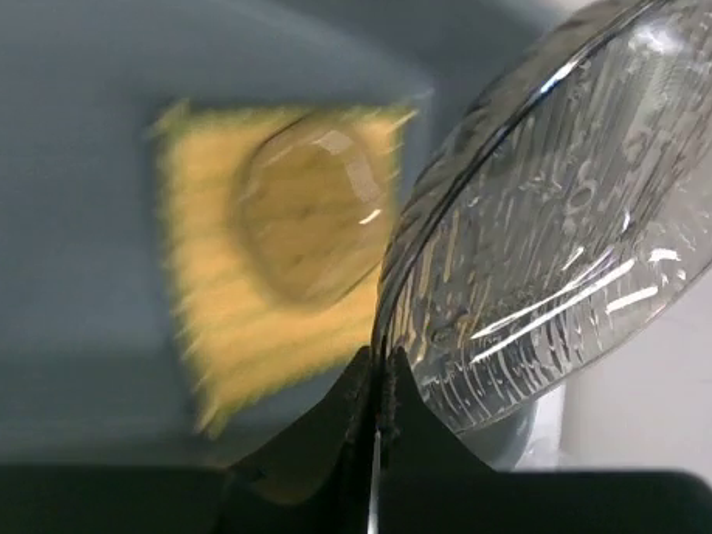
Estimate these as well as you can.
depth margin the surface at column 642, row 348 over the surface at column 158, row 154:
349mm.
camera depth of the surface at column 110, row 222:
395mm.
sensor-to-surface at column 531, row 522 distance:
31mm.
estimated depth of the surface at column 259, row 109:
455mm.
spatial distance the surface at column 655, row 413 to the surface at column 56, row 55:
749mm.
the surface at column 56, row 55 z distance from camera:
365mm.
